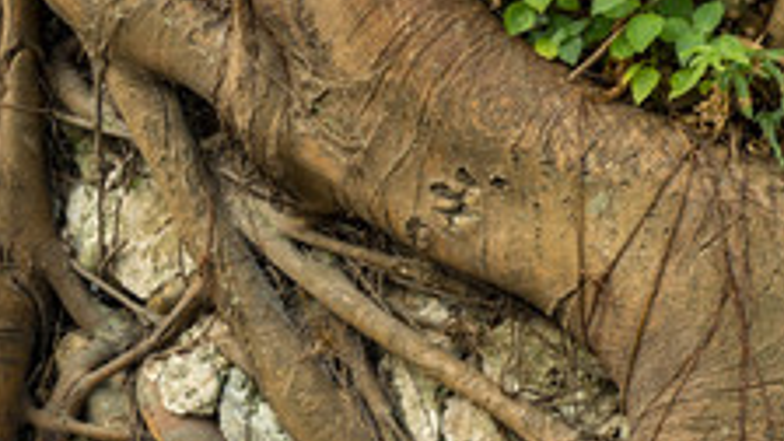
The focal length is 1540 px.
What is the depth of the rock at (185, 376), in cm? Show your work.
Edge pixels: (141, 377), (228, 377)
Actual span ≈ 15.4 cm
Span in the image = 228 − 141 = 87 px
Depth = focal length × actual span / span in the image = 1540 × 15.4 / 87 = 272.6 cm
